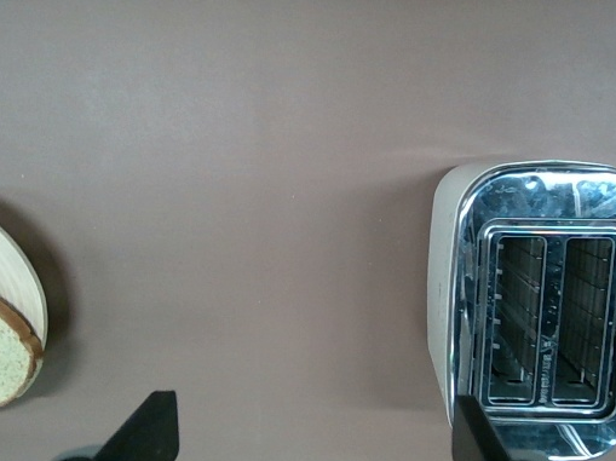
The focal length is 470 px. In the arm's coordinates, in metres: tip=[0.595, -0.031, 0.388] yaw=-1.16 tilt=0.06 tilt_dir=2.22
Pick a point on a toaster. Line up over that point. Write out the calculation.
Toaster: pixel (553, 306)
Spot straight below the gripper: (358, 241)
Offset right in the image ~ 0.158 m
Offset up in the image ~ -0.024 m
Image right, in the arm's axes = (cos(yaw), sin(yaw)) = (cos(-1.16), sin(-1.16)) = (0.399, -0.917)
Image up, in the arm's axes = (-sin(yaw), cos(yaw)) = (0.917, 0.399)
Move = offset right * image right + offset up * image up = 0.158 * (0.399, -0.917) + (-0.024) * (0.917, 0.399) = (0.041, -0.154) m
Goal = tip + move = (0.595, -0.031) + (0.041, -0.154) = (0.636, -0.185) m
Distance to move = sqrt(0.041**2 + (-0.154)**2) = 0.159 m
Lined up before moving (within 0.02 m)? 0.159 >= 0.02, so no
